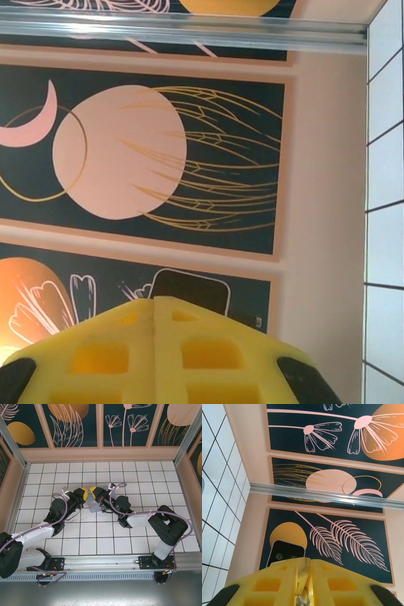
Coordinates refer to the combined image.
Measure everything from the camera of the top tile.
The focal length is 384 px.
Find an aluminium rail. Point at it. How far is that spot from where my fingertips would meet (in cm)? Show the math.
Where the fingertips would meet: pixel (154, 317), depth ≈ 9.3 cm
Aluminium rail: pixel (127, 16), depth ≈ 72.8 cm
Forward = object depth − fingertip depth = 72.8 − 9.3 = 63.5 cm
Right of the fingertips ≈ -3.8 cm
Down from the fingertips ≈ -33.9 cm
Distance = √(forward² + right² + down²) = √(63.5² + (-3.8)² + (-33.9)²) = 72.1 cm
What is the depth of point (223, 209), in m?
0.66
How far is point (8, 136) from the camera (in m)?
0.74
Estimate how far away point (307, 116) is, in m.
0.67
